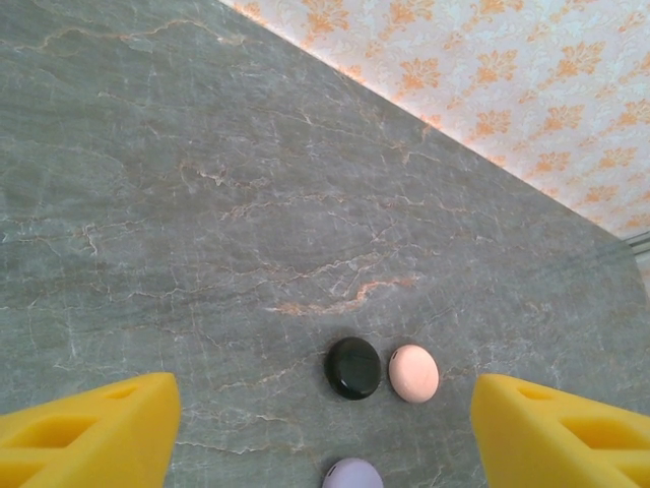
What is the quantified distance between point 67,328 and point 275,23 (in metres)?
0.39

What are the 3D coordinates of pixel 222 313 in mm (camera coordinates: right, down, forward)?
(-72, 51, 297)

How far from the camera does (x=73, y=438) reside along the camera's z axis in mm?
71

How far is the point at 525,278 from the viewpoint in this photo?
1.746 feet

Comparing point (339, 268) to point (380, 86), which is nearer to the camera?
point (339, 268)

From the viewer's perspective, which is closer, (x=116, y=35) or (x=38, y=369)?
(x=38, y=369)

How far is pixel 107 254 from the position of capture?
0.883 ft

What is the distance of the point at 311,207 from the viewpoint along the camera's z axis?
380 mm

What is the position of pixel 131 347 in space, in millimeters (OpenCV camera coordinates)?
(-122, 66, 256)

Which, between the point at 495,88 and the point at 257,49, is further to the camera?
the point at 495,88

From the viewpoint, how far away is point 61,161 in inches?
10.89

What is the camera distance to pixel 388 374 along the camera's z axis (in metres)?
0.35

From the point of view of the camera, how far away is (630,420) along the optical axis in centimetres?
6.8

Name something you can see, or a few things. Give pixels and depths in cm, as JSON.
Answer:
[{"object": "grey veined table", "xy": [204, 203], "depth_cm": 32.2}]

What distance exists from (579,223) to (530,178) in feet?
0.42

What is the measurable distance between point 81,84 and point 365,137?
0.933 feet

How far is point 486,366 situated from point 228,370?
0.29 meters

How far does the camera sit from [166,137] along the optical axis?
1.070 feet
